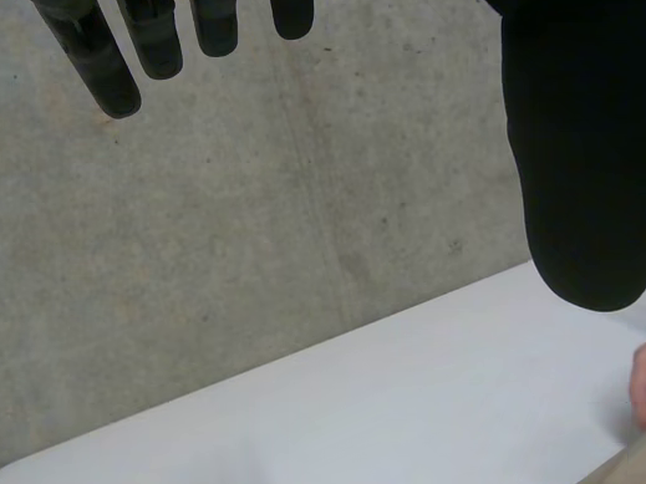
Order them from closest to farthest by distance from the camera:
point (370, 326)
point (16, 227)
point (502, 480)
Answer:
point (502, 480) < point (16, 227) < point (370, 326)

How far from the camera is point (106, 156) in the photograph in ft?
2.093

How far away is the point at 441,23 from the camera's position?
75.1 cm

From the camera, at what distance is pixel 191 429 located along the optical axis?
62.4cm

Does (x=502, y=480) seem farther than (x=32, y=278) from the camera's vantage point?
No

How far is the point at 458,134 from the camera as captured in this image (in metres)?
0.791

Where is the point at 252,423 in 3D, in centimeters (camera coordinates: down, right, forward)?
(22.3, -8.8, 60.4)

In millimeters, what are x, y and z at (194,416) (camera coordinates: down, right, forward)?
(233, -172, 655)

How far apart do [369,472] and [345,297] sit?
0.332 meters

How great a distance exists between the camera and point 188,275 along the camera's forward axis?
2.286ft

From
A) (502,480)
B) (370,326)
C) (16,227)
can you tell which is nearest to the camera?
(502,480)

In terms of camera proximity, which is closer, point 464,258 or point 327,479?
point 327,479

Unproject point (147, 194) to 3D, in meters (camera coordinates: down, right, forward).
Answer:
(-0.065, -0.241, 0.662)

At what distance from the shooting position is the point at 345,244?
30.02 inches

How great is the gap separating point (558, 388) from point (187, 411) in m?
0.467

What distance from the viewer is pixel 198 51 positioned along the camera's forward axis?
65.1 cm

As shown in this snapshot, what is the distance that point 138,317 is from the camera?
68.6 centimetres

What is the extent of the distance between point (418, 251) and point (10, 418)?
0.641 metres

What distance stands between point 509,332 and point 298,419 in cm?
29.4

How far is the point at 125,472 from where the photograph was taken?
57.0 cm

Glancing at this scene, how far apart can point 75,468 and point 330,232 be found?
1.516 ft

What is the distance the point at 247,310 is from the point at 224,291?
0.045 m

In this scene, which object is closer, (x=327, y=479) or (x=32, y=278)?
(x=327, y=479)
